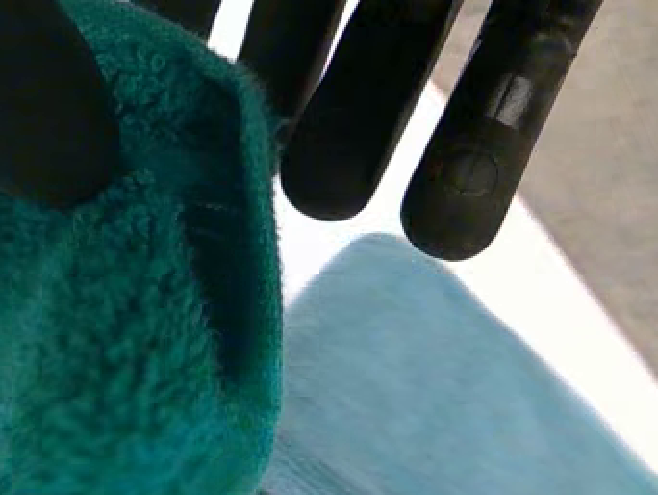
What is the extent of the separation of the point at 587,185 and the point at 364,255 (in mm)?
317

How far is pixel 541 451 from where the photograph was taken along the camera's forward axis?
1.146ft

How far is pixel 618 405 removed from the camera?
1.929 feet

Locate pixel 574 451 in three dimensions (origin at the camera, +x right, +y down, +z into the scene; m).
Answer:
(0.112, 0.094, 0.370)

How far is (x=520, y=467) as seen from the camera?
328 mm

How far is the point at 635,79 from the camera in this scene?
1.971 feet

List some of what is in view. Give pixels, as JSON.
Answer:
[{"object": "green towel", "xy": [93, 416]}]

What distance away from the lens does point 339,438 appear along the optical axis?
0.880 feet

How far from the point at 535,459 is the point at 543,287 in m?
0.276

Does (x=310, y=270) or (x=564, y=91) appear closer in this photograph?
(x=310, y=270)

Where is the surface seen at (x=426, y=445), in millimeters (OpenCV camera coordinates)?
(36, 76, 299)

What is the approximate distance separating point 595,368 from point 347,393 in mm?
360

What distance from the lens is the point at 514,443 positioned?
34.0 centimetres

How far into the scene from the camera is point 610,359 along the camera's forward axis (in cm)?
62.0

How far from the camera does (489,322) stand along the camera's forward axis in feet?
1.303
